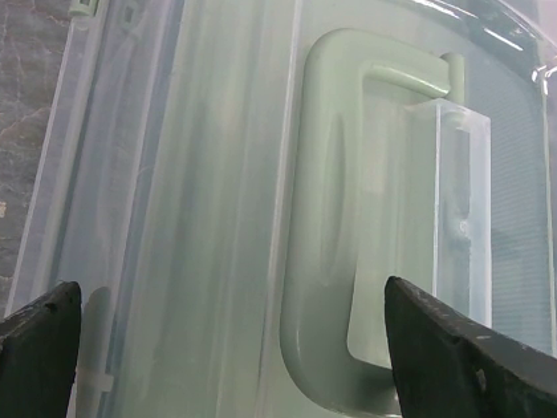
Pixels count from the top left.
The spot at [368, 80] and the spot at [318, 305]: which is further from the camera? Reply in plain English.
When the spot at [368, 80] and the spot at [318, 305] are compared by camera distance, the farther is the spot at [368, 80].
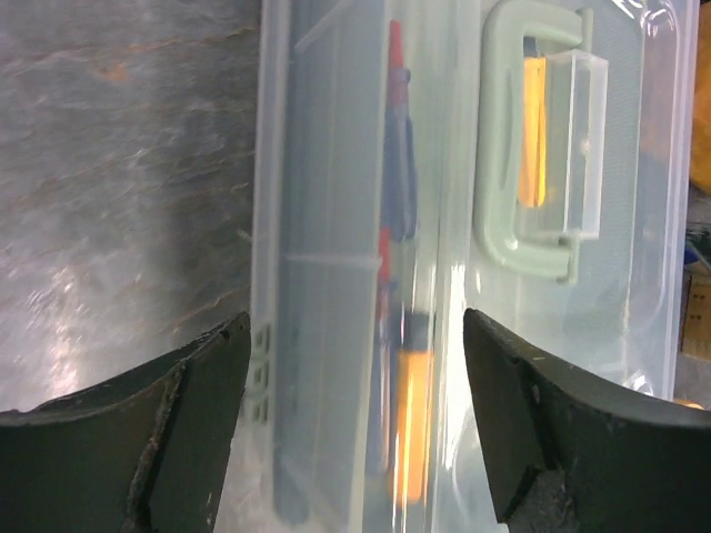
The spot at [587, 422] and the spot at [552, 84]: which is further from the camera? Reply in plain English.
When the spot at [587, 422] and the spot at [552, 84] are compared by camera distance, the farther is the spot at [552, 84].
